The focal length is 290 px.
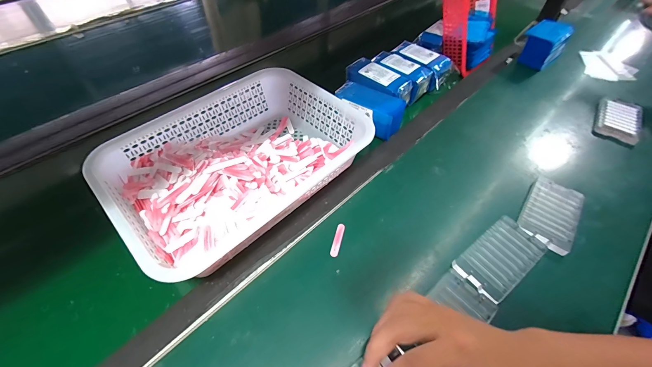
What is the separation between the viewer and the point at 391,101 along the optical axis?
1.731 feet

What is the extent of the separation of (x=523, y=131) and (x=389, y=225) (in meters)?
0.354

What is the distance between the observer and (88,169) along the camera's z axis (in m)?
0.386

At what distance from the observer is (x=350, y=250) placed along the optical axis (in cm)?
40.0

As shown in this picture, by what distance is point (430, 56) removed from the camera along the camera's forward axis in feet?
2.039

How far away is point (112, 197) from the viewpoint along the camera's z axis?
14.48 inches

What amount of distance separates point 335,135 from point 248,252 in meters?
0.247

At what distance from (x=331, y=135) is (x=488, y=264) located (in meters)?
0.313

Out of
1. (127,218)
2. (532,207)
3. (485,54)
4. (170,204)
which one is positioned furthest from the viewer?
(485,54)

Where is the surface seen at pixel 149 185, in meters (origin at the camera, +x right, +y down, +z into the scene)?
(-0.252, 0.003, 0.415)

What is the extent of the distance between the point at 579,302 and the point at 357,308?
287mm

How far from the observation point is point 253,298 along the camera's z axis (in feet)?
1.169

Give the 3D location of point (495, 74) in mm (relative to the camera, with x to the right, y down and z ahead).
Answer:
(411, -265, 703)

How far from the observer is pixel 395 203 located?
1.461ft

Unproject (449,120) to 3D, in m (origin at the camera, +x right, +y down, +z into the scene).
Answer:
(0.241, -0.122, 0.566)

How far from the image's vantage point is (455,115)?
0.577 meters

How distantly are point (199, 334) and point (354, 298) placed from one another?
184 mm

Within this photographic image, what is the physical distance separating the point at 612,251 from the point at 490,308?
0.223m

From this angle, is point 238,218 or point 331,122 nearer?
point 238,218

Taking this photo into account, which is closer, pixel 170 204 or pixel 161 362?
pixel 161 362

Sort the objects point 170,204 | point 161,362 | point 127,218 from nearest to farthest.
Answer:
1. point 161,362
2. point 127,218
3. point 170,204

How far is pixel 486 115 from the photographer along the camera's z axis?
0.589 meters

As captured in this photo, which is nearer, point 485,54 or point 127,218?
point 127,218
